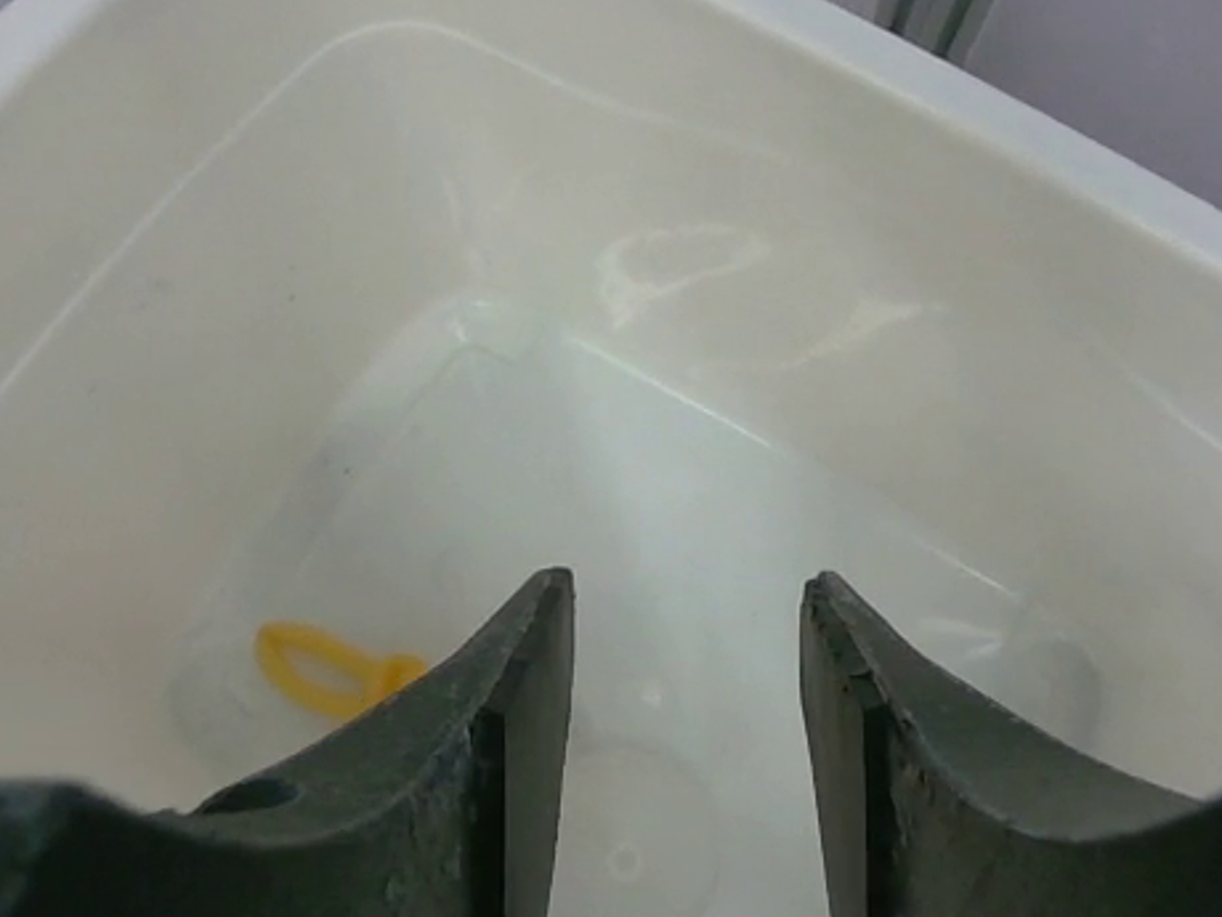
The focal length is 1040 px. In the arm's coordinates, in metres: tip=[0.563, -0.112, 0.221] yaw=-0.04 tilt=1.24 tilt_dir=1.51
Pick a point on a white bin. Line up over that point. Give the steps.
White bin: at (399, 235)
Going straight down, the gripper lands at: (642, 743)
Error right in the picture ≈ -0.079 m
Error up in the picture ≈ 0.145 m
Picture right, in the arm's axes = (cos(yaw), sin(yaw)) = (cos(-0.04), sin(-0.04)) = (0.999, -0.040)
Picture up, in the arm's axes = (-sin(yaw), cos(yaw)) = (0.040, 0.999)
Move = error right × picture right + error up × picture up = -0.079 × (0.999, -0.040) + 0.145 × (0.040, 0.999) = (-0.073, 0.148) m
Target = tip + move = (0.563, -0.112) + (-0.073, 0.148) = (0.490, 0.036) m
Distance to move = √((-0.073)² + 0.148²) = 0.165 m
Lined up to begin with (within 0.02 m)? 0.165 ≥ 0.02, so no
